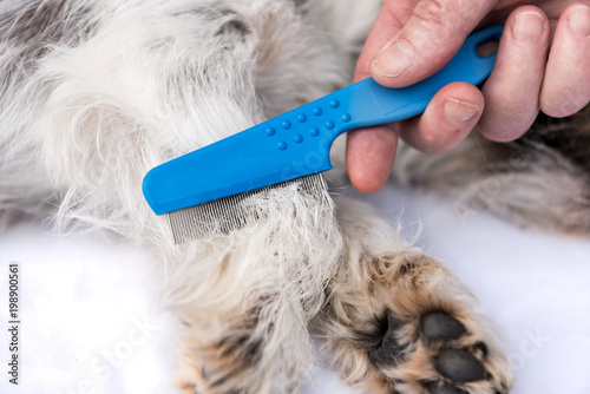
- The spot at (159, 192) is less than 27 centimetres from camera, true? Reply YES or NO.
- YES
